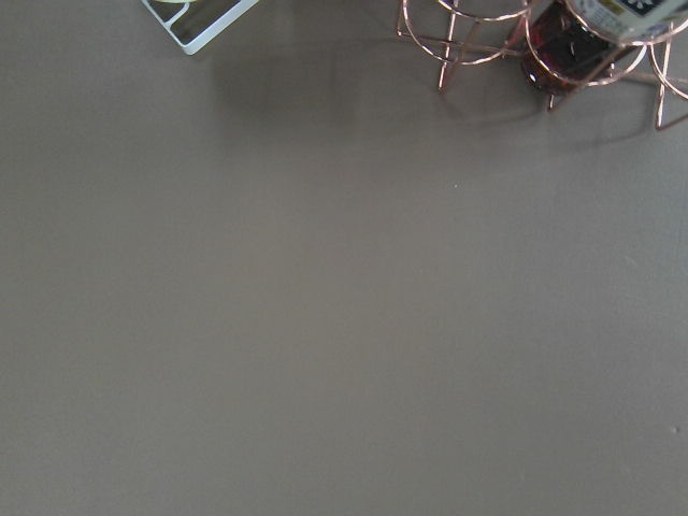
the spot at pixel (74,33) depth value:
411 mm.
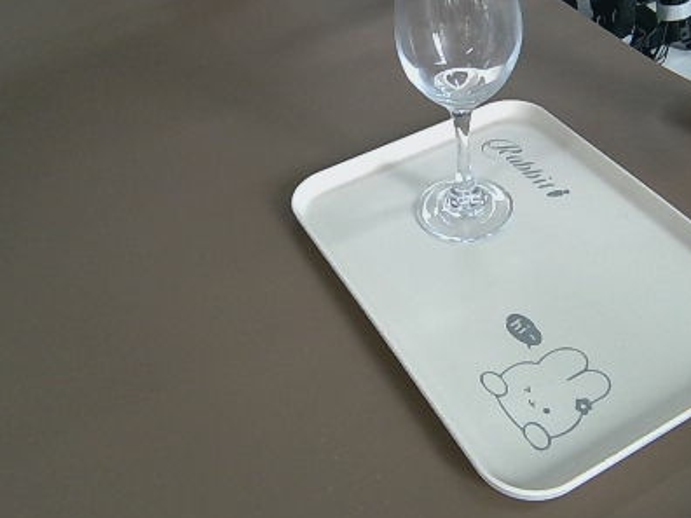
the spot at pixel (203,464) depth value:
461 mm.
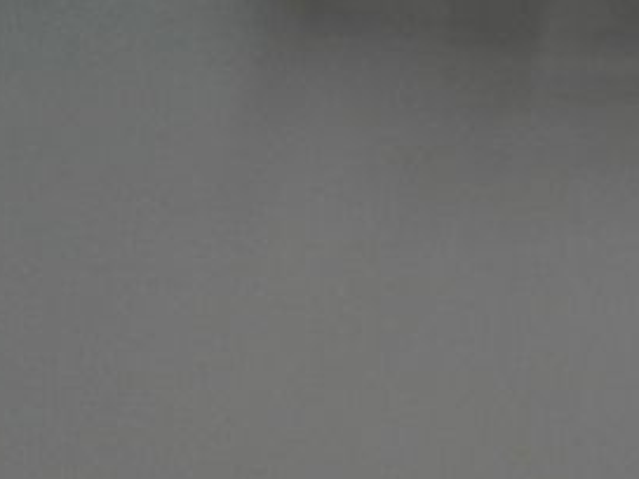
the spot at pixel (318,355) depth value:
405 mm.
